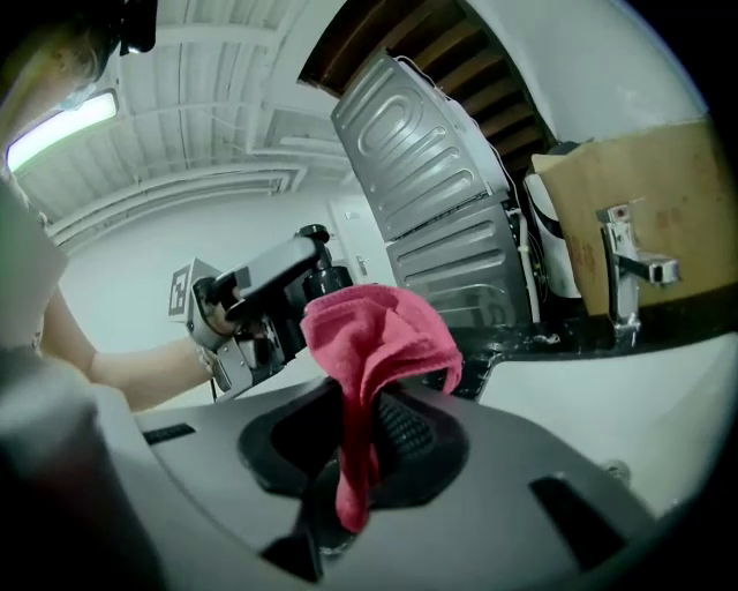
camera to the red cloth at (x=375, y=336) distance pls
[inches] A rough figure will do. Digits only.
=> 4
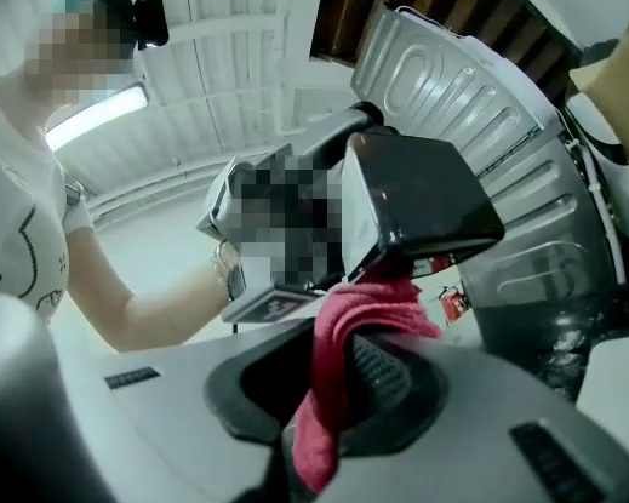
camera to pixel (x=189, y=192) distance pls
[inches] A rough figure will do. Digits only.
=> 71
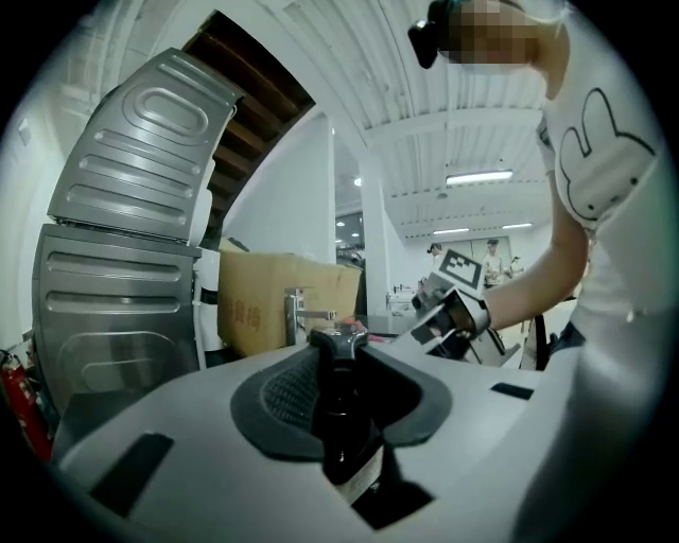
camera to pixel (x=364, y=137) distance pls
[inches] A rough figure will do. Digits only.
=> 61
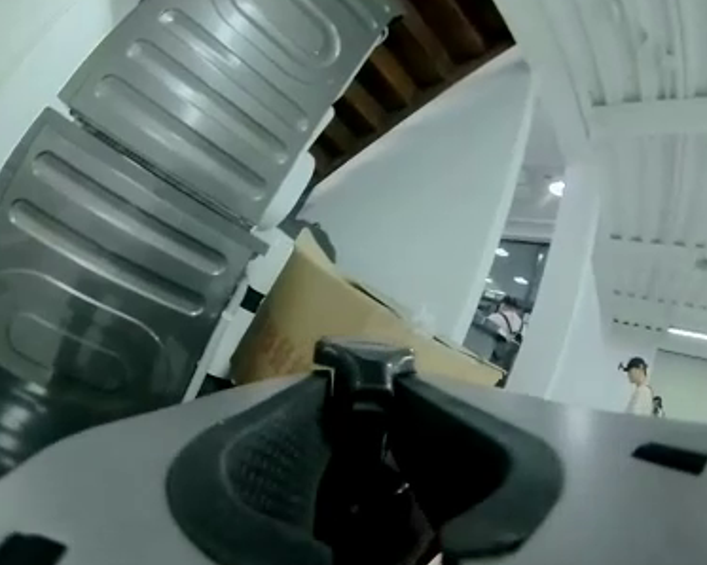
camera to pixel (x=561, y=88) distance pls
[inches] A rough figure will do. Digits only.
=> 46
